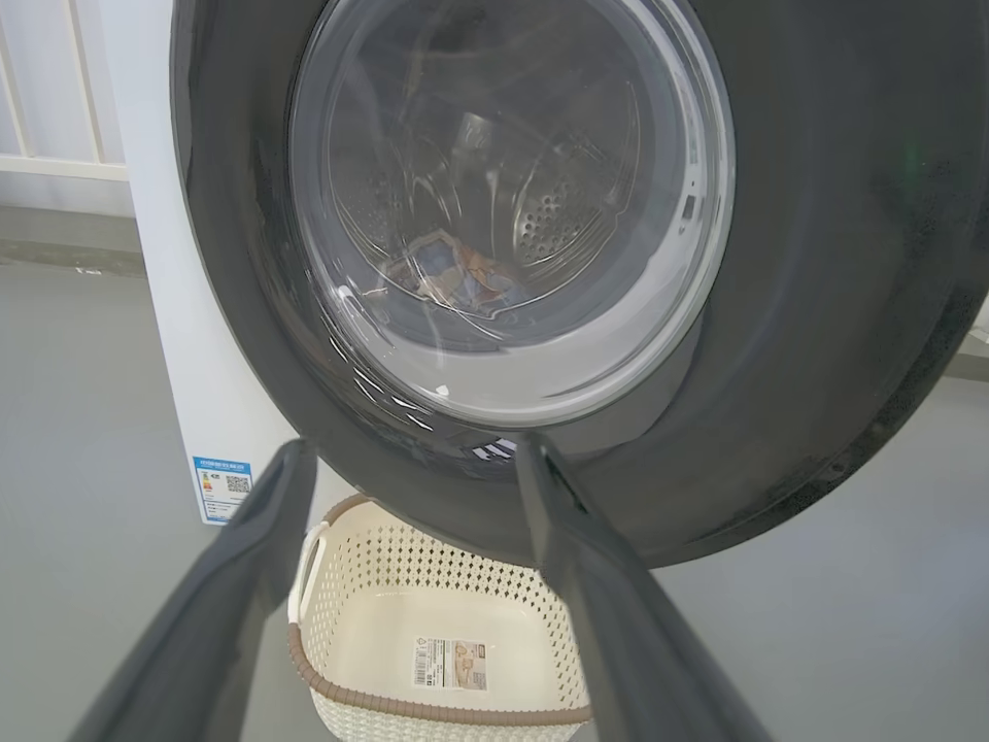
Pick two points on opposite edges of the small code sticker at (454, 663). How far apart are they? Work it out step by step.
Real span ≈ 7.4 cm
Opposite edges: (413, 662), (486, 665)
Span in pixels = √((486 − 413)² + (665 − 662)²) = 73 px
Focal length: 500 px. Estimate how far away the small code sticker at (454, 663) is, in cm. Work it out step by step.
Depth = focal length × real span / span in pixels = 500 × 7.4 / 73 = 50.7 cm
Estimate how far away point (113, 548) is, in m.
0.580
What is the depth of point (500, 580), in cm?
56.6
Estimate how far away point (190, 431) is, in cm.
52.6
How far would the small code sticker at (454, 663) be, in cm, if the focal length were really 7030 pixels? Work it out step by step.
Depth = focal length × real span / span in pixels = 7030 × 7.4 / 73 = 712.6 cm
